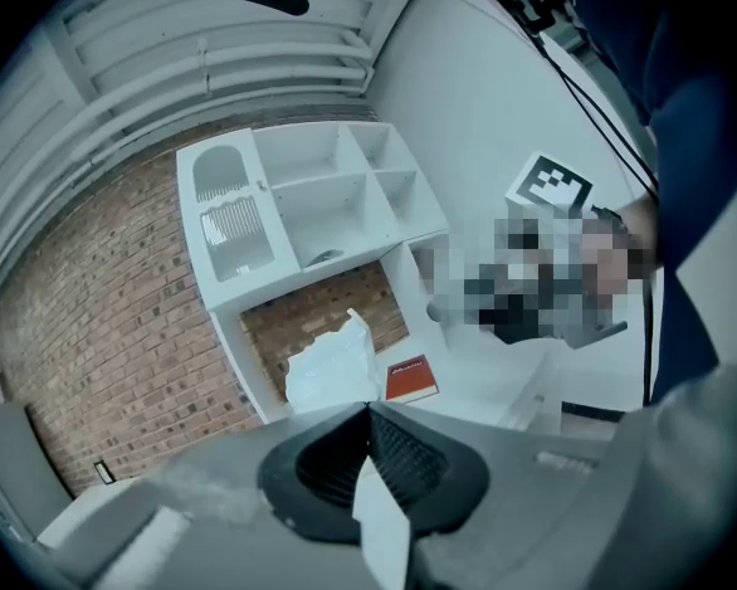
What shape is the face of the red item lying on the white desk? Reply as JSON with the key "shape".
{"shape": "rectangle"}
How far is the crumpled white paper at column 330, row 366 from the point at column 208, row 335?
About 84.9 cm apart.
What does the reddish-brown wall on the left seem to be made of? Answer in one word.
Brick
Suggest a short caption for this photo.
Gripper's view of a white desk and shelves
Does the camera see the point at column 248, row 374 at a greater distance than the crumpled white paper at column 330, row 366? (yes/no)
yes
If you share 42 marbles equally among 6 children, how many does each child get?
Each child gets 7 marbles.
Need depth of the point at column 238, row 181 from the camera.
The point at column 238, row 181 sits about 50.3 cm away.
